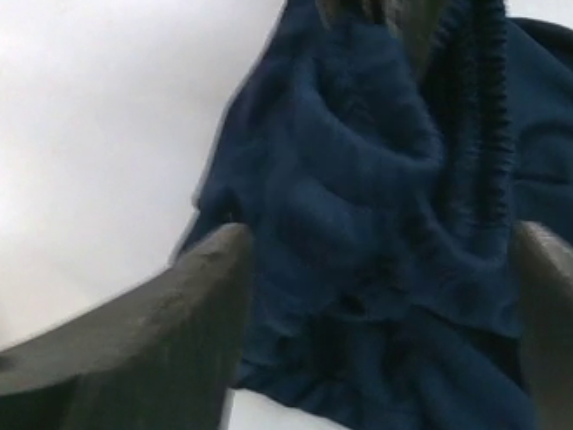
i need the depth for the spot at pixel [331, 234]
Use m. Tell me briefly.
That's 0.164 metres.
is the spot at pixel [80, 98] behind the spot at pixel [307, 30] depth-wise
Yes.
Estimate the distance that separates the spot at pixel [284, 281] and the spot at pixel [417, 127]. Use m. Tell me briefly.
Best guess: 0.054 metres.
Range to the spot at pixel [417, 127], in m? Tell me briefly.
It's 0.167 metres away.
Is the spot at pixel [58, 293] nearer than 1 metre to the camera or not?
Yes.
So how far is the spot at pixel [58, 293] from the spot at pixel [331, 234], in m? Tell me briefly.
That's roughly 0.301 metres.
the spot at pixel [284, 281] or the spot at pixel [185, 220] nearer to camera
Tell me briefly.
The spot at pixel [284, 281] sits closer.
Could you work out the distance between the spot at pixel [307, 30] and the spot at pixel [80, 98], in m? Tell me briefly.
Approximately 0.238 metres.
